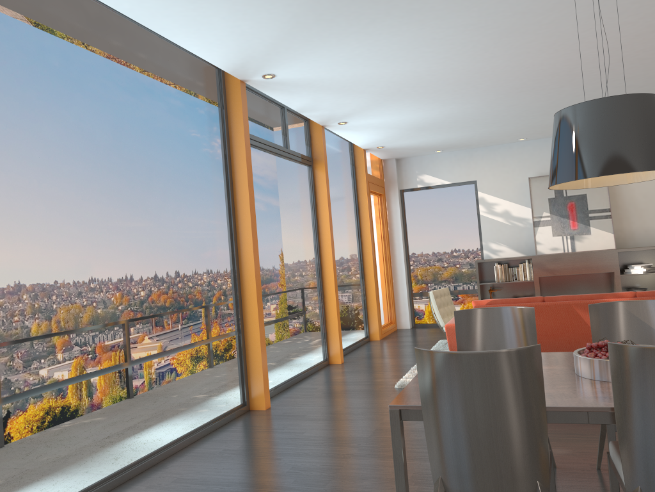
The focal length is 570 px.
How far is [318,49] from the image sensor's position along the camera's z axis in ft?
15.9

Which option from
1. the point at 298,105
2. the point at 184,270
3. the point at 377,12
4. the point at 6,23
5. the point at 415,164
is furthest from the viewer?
the point at 415,164

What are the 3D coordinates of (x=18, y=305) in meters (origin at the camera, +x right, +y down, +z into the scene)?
(-1.71, 0.35, 3.14)

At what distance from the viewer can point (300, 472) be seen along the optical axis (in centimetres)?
366

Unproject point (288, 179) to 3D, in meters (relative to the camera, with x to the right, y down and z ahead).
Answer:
(-0.47, -0.75, 6.83)

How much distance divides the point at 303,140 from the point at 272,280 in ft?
7.06

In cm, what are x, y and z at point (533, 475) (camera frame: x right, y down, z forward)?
(76, 87, 210)

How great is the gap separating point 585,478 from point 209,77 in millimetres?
4377

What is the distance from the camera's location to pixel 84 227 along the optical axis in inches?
144

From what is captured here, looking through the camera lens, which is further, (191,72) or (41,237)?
(191,72)

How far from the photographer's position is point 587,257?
889cm

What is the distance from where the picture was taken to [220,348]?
5.06 m

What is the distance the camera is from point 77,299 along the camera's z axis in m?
3.54

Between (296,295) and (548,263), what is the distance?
456 centimetres

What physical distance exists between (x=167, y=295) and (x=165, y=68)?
1.85m

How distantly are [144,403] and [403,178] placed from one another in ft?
24.5

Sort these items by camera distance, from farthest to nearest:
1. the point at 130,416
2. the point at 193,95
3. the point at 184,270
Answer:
the point at 193,95, the point at 184,270, the point at 130,416

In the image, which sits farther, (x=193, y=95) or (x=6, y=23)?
(x=193, y=95)

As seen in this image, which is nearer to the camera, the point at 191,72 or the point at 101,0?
the point at 101,0

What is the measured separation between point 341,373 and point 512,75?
3853 millimetres

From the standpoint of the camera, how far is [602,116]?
96.7 inches

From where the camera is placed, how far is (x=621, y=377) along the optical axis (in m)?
1.99

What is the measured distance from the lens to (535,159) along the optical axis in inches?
386
